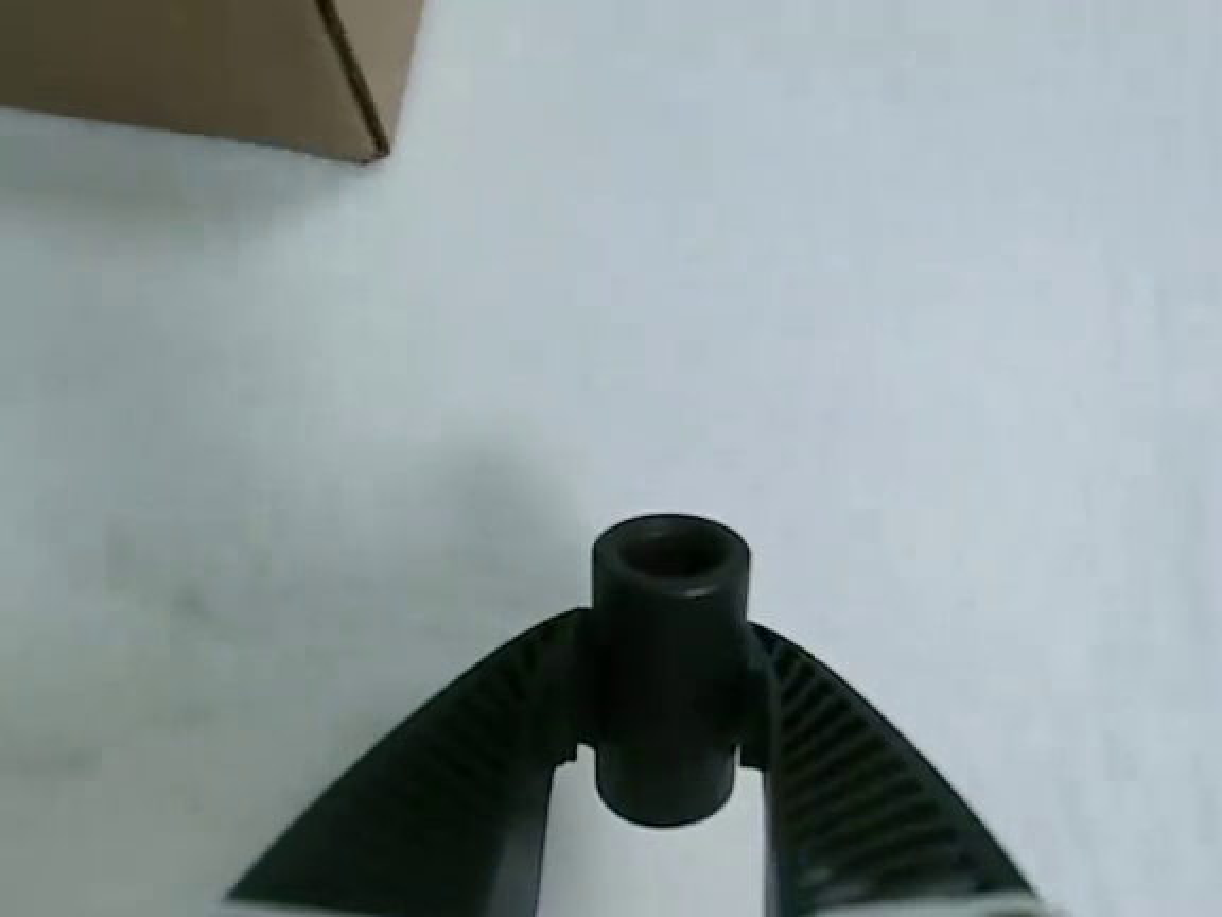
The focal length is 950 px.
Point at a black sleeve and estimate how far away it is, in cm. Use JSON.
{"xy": [669, 667], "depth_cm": 11.9}
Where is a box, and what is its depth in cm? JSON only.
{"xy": [215, 64], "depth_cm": 16.9}
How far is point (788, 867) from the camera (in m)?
0.09
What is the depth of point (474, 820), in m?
0.09
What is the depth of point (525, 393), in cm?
17.9
